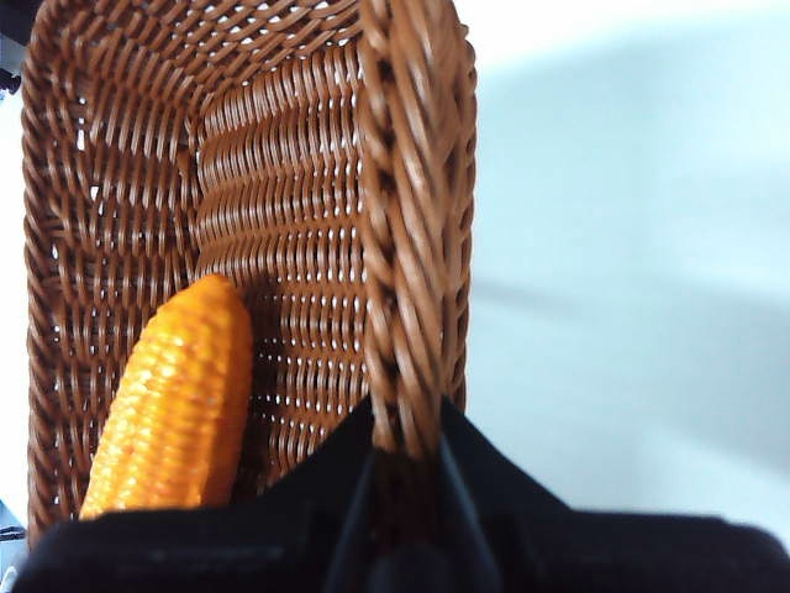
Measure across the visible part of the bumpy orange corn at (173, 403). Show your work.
Physical span ≈ 4.0 cm
Edge pixels: (118, 390), (245, 422)
Span in the image = √((245 - 118)² + (422 - 390)²) = 131 px
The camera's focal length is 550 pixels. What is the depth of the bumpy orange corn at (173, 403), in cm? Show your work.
Depth = focal length · physical span / span in the image = 550 · 4.0 / 131 = 16.8 cm
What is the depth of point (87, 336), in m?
0.211
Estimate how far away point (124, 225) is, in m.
0.225
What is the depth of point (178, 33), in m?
0.205
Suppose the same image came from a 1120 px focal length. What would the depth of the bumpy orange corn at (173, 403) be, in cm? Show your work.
Depth = focal length · physical span / span in the image = 1120 · 4.0 / 131 = 34.2 cm
